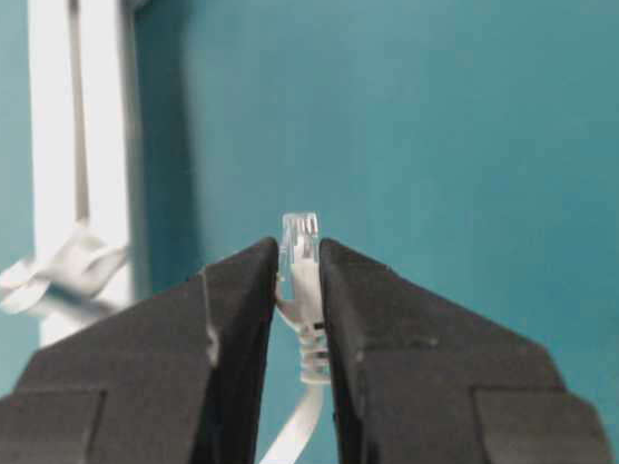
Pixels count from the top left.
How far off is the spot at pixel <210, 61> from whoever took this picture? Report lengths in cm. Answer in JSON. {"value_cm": 28.9}
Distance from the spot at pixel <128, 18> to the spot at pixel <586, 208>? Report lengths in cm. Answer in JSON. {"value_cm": 18.6}
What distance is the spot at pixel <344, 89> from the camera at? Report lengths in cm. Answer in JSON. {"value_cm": 28.4}
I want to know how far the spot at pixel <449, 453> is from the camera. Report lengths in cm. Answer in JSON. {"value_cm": 6.8}
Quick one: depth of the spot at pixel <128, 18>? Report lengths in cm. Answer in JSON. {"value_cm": 27.3}
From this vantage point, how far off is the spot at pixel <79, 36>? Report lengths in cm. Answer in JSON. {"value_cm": 26.4}
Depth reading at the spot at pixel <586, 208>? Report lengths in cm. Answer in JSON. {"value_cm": 27.0}
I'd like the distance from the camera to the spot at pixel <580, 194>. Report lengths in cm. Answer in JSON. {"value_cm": 27.2}
